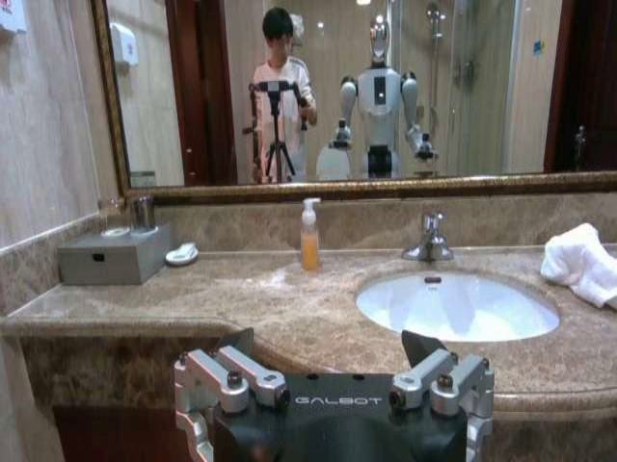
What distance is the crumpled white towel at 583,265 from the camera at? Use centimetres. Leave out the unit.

70.2

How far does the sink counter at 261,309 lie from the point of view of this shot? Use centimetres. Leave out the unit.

74.1

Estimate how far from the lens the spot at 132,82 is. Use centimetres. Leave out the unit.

125.7

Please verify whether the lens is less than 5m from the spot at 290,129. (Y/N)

Y

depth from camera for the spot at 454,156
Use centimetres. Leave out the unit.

315.2

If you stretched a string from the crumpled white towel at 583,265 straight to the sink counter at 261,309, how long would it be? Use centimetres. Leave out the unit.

73.8

